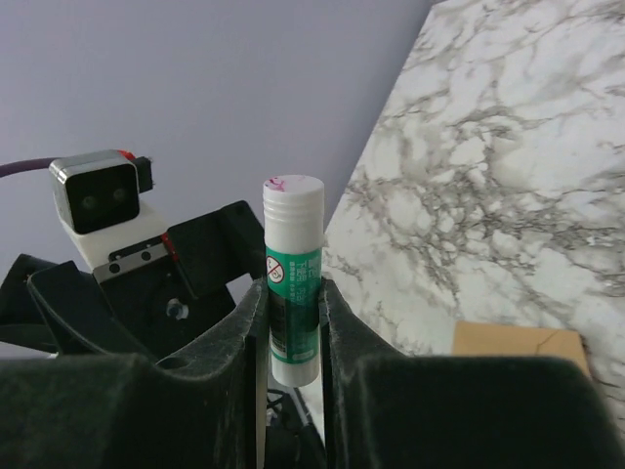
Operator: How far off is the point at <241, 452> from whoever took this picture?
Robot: Approximately 7.2 centimetres
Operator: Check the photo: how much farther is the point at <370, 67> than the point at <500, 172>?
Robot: Approximately 29.9 centimetres
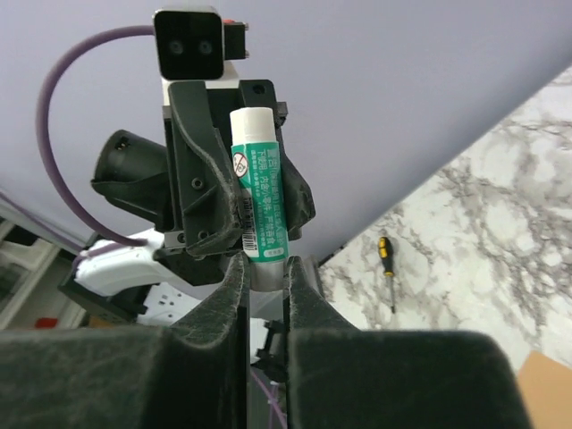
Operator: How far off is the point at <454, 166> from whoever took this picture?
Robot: Approximately 68.9 centimetres
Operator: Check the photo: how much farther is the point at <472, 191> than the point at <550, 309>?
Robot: Approximately 19.3 centimetres
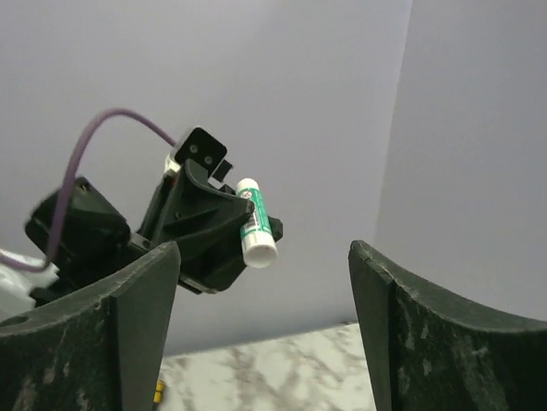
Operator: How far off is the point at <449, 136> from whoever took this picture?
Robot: Approximately 71.0 centimetres
